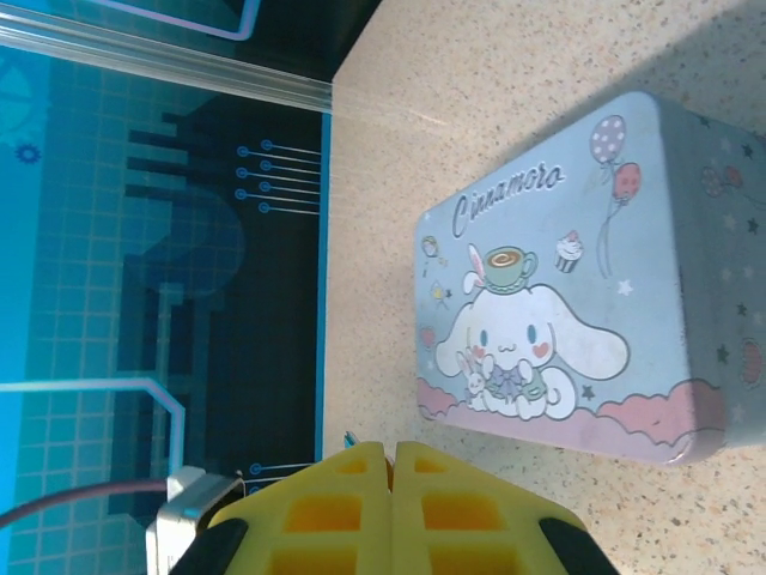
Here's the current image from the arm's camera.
- If the cartoon character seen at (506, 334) slid a bit rightward in the camera's view, would the room between it and the gripper become larger or smaller?
A: larger
B: smaller
- A
- Suppose the image were accidentally flipped top-to-bottom. On which side of centre would the cartoon character then be, left or right?
A: right
B: left
- A
